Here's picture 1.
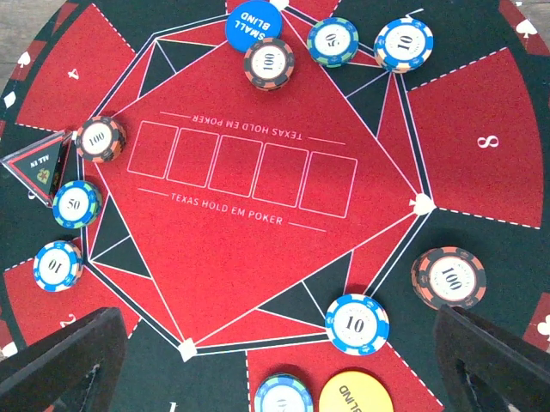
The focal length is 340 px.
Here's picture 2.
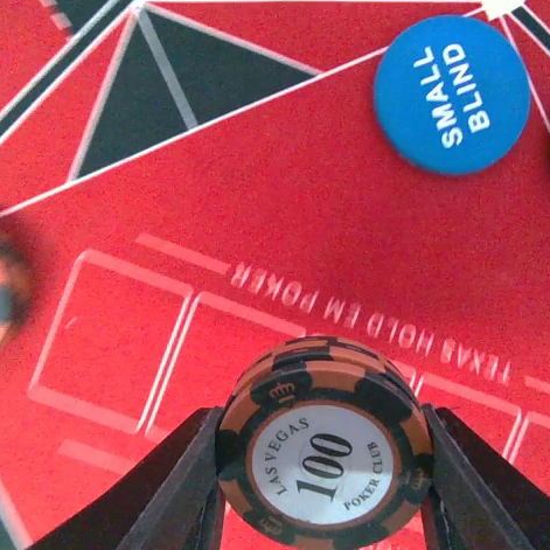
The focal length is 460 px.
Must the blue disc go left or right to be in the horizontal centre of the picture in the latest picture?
left
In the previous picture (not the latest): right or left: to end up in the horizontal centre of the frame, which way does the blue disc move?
right
